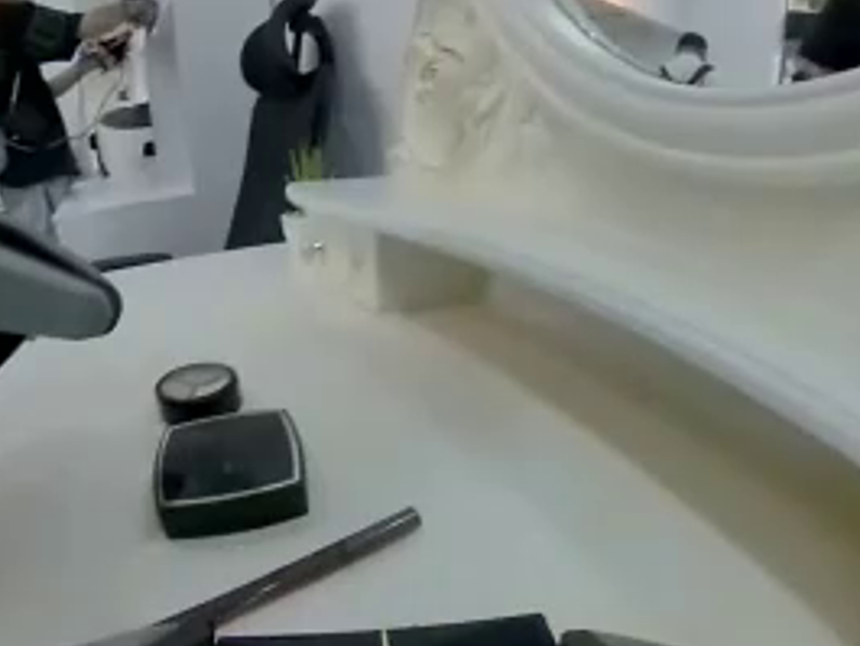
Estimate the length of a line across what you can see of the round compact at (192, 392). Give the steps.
True span: about 4.6 cm
Opposite edges: (157, 400), (236, 383)
Span in the image = sqrt((236 - 157)^2 + (400 - 383)^2) = 81 px
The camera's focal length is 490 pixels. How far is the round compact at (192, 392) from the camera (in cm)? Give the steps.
Depth = focal length * true span / span in the image = 490 * 4.6 / 81 = 27.8 cm
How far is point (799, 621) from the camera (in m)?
0.149
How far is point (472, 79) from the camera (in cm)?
37.4
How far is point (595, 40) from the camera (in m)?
0.280
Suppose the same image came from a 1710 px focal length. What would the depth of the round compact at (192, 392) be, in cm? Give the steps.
Depth = focal length * true span / span in the image = 1710 * 4.6 / 81 = 97.1 cm
